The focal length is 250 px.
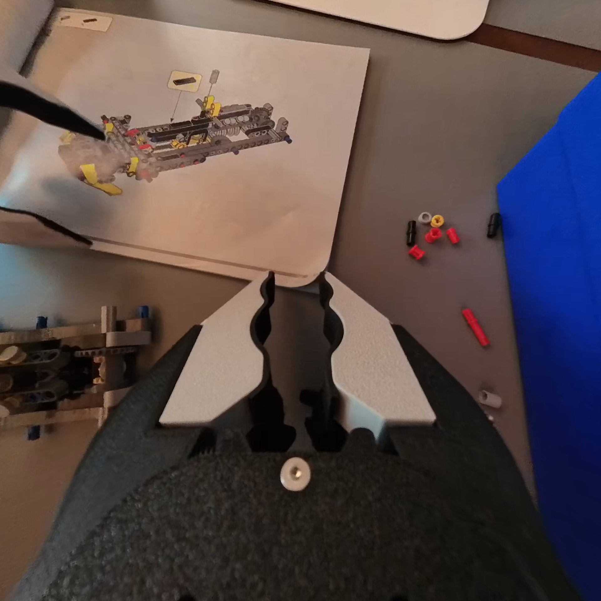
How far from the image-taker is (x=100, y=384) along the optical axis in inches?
5.31

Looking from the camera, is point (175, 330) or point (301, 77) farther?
point (301, 77)

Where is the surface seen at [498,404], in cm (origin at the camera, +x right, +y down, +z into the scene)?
(11.1, 5.9, 14.2)

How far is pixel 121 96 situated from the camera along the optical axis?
0.190 m

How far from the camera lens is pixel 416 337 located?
157 mm

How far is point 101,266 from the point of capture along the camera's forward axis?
6.67 inches

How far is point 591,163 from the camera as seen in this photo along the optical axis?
0.108 meters

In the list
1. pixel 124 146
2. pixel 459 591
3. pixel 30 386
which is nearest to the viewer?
pixel 459 591

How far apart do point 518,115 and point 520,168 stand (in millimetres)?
68

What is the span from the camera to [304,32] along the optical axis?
19.9cm

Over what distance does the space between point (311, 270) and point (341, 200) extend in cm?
5.5

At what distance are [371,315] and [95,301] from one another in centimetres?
17.6

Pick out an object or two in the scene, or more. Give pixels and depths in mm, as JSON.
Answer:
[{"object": "grey sleeve", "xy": [489, 397], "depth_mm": 143}, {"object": "blue box", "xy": [552, 292], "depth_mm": 127}, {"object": "red pin", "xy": [475, 326], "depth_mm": 152}]

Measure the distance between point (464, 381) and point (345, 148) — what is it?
0.172m

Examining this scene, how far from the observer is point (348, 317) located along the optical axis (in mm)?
98

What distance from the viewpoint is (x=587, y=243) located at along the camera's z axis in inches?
4.31

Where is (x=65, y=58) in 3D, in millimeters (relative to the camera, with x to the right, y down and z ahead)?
(-183, -188, 196)
